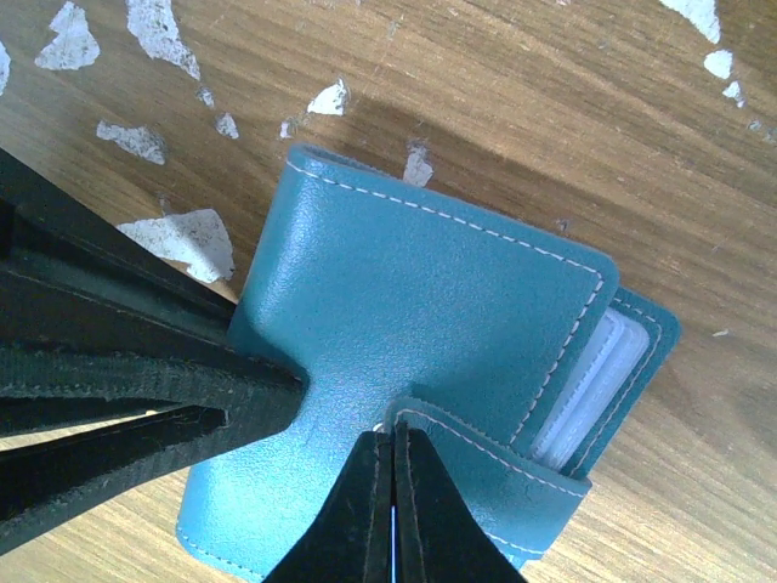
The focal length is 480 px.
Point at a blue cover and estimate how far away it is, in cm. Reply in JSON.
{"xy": [441, 315], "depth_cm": 9.0}
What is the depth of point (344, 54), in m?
0.10
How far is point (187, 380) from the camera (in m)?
0.08
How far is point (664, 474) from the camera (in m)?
0.11
